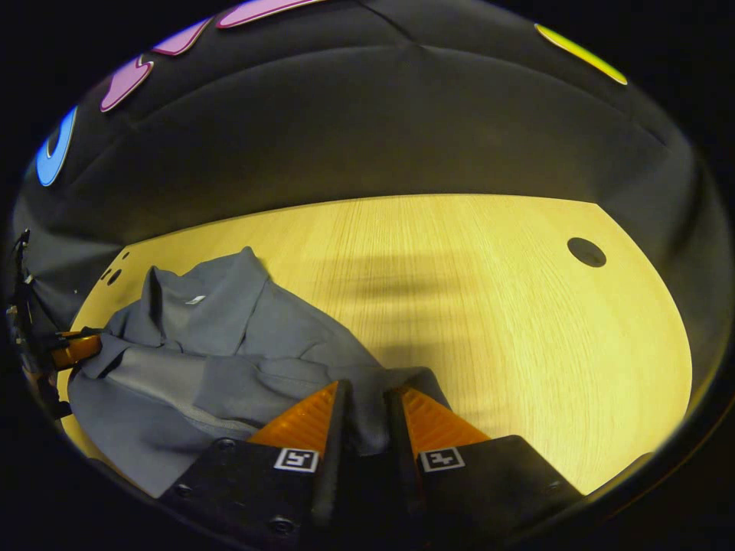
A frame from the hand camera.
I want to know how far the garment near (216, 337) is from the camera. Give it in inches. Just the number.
7.1
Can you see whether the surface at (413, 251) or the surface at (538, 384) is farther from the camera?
surface at (413, 251)
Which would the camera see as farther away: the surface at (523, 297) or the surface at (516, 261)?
surface at (516, 261)
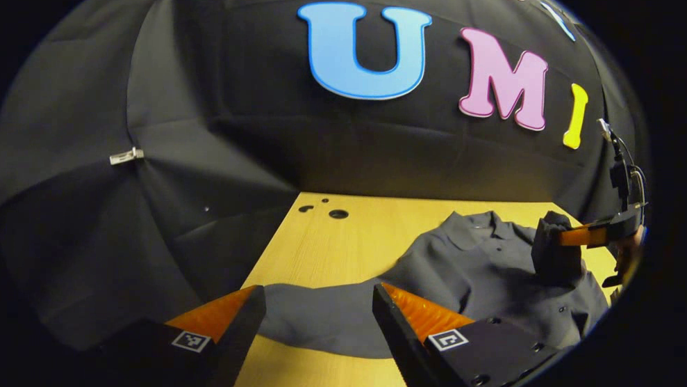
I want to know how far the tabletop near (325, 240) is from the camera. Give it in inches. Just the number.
18.9
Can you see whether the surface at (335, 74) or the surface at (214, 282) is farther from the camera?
surface at (214, 282)
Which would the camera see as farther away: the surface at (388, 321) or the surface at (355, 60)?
surface at (355, 60)
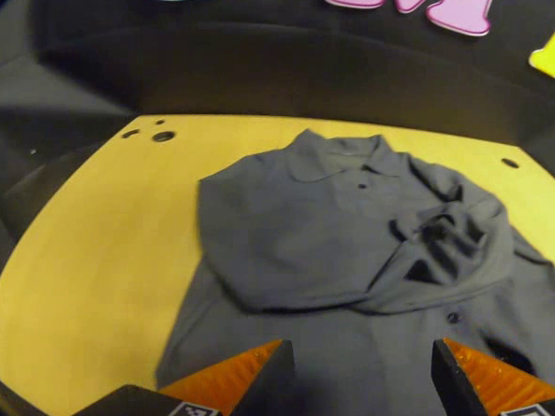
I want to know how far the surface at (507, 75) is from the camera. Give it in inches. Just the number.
19.4
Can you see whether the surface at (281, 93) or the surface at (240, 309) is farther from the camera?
surface at (281, 93)
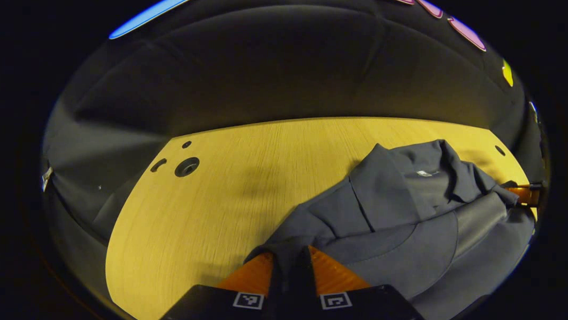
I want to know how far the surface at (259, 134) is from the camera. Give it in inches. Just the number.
12.5
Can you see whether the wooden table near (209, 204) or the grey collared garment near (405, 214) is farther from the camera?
wooden table
